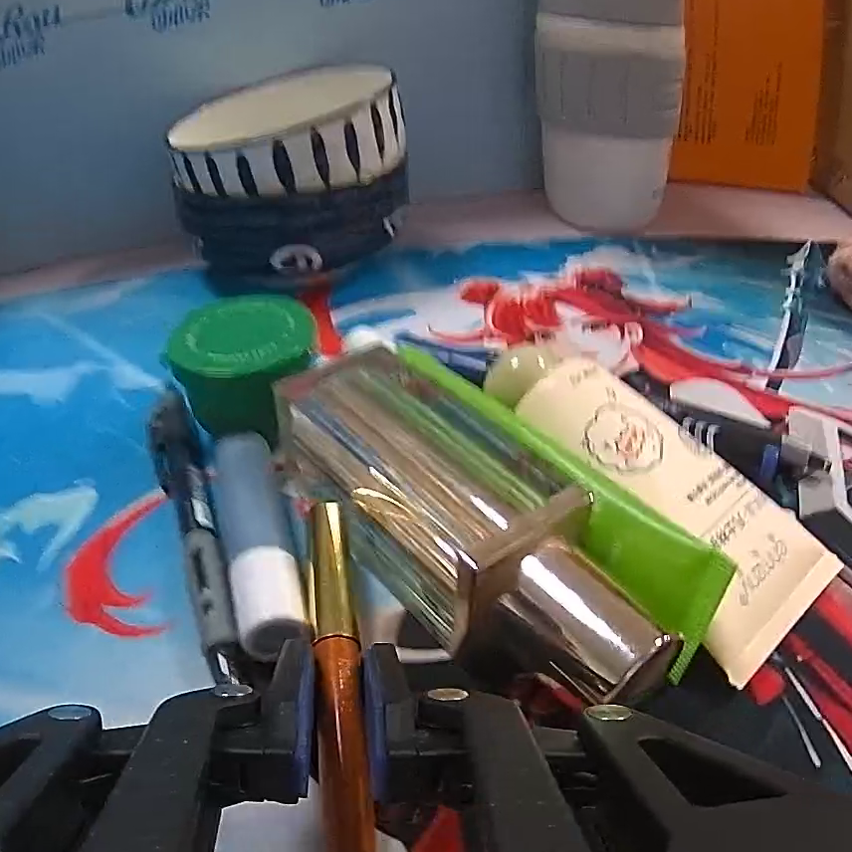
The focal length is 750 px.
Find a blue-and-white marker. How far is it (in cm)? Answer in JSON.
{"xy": [255, 549], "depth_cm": 19.3}
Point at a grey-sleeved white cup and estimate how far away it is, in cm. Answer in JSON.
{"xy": [608, 92], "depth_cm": 31.8}
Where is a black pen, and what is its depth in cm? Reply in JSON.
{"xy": [190, 500], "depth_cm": 22.3}
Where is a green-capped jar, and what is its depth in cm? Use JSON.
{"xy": [240, 365], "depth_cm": 23.0}
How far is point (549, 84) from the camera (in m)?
0.338
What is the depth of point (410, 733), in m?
0.093
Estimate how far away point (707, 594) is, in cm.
15.2
